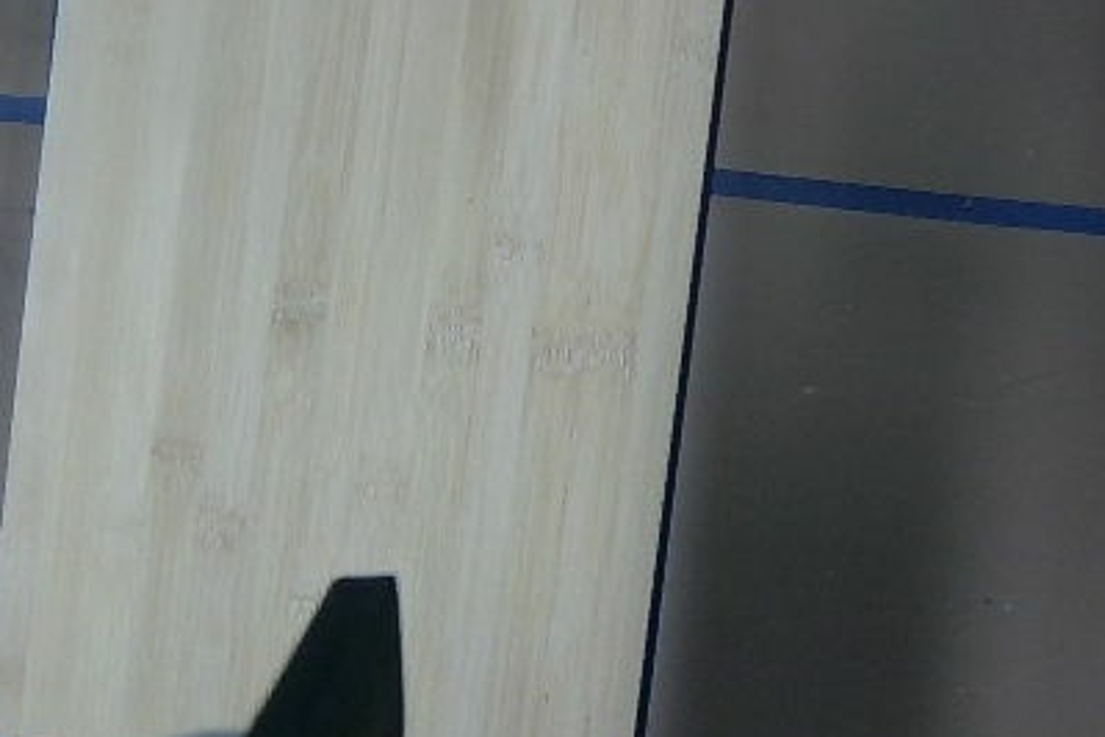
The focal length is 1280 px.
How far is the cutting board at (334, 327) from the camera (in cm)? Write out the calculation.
Physical size ≈ 24.1 cm
Opposite edges: (30, 292), (676, 368)
Size in the image = √((676 - 30)² + (368 - 292)²) = 650 px
Distance from the camera = focal length × physical size / size in the image = 1280 × 24.1 / 650 = 47.5 cm
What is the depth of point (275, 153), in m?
0.471
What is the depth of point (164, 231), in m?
0.472
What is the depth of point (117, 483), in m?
0.475
